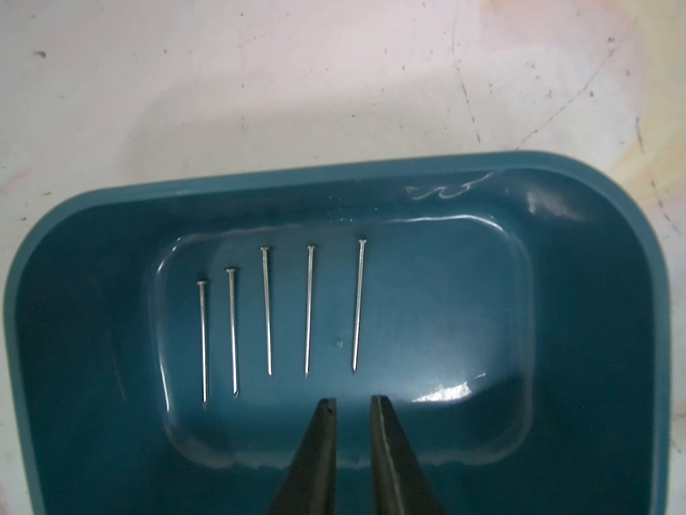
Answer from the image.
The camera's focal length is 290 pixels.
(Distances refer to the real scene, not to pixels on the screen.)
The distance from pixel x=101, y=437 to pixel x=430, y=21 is 258 millimetres.
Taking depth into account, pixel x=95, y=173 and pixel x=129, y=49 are 70 millimetres apart.
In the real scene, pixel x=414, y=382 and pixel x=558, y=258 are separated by 99 millimetres, point to point.
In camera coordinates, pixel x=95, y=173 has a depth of 179 millimetres.
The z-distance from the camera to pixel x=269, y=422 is 179 millimetres.
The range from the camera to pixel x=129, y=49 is 170 millimetres.
